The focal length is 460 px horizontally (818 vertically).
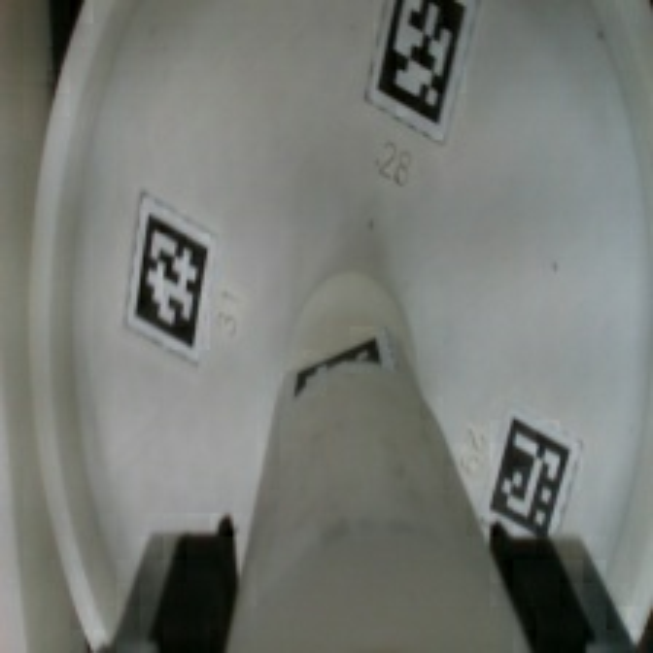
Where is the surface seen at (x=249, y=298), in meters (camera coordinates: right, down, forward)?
(-0.027, -0.004, 0.152)

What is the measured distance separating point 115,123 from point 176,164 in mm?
20

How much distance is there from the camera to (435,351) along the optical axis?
0.497 ft

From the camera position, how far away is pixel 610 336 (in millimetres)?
147

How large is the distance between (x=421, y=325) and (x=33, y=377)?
125 mm

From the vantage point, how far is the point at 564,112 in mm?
139

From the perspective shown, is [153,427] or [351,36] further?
[153,427]

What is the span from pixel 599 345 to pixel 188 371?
135 mm

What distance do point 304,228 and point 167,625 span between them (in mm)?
87

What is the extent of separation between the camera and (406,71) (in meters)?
0.140

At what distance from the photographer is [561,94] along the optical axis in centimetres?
13.9

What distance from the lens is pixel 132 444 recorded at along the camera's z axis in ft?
0.529

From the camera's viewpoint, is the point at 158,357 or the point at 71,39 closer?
the point at 71,39

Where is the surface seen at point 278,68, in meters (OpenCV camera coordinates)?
(-0.016, -0.044, 0.142)

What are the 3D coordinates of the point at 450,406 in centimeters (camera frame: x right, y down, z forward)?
(4.0, 1.6, 15.4)

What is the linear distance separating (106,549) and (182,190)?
7.8 cm

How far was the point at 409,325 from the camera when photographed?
0.151 metres

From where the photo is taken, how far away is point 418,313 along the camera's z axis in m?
0.150

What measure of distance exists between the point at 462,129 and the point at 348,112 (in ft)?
0.115

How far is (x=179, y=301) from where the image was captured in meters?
0.154
